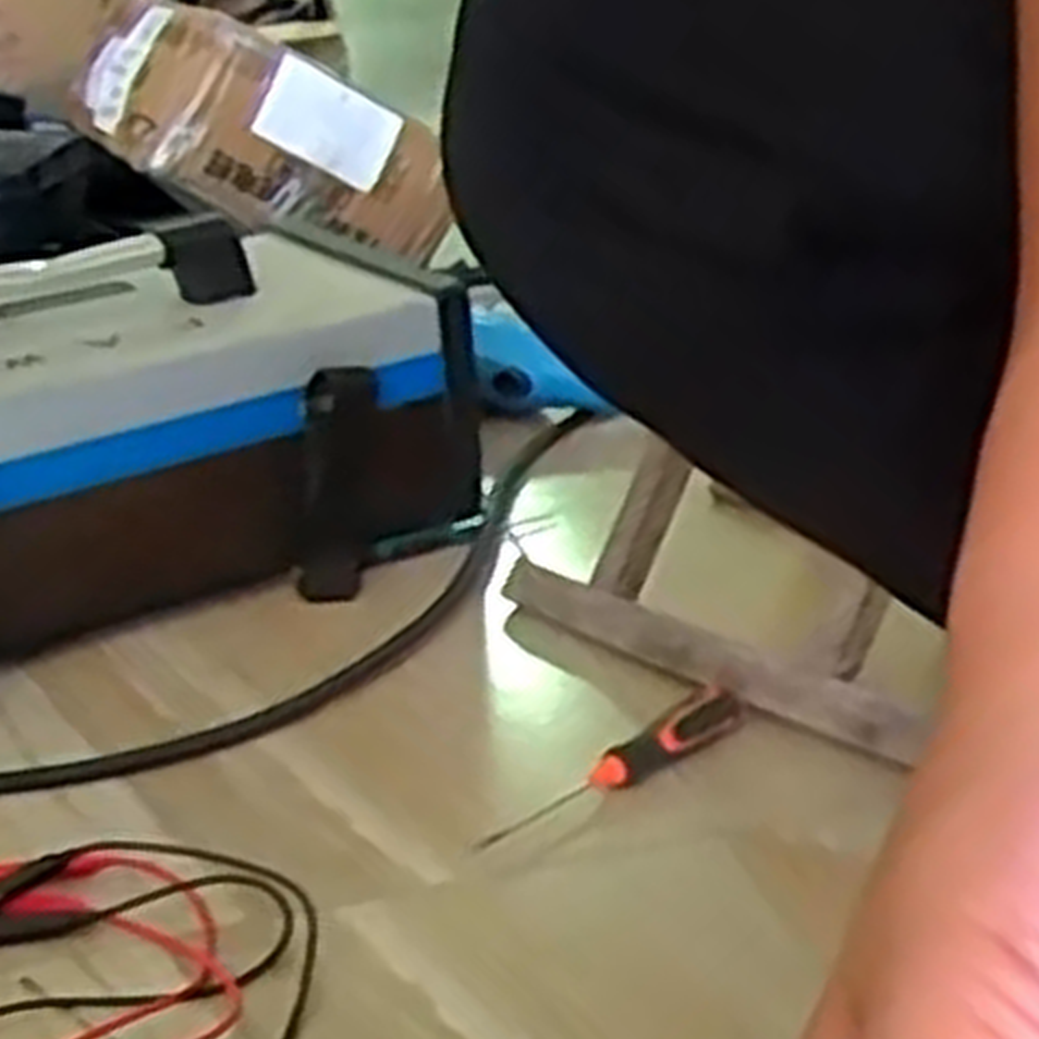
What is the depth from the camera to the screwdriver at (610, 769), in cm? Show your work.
Edge pixels: (479, 849), (721, 688)
True span across the view ≈ 13.6 cm
Span in pixels = √((721 − 479)² + (849 − 688)²) = 291 px
Focal length ≈ 1620 px
Distance from the camera = focal length × true span ÷ span in pixels = 1620 × 13.6 ÷ 291 = 75.7 cm
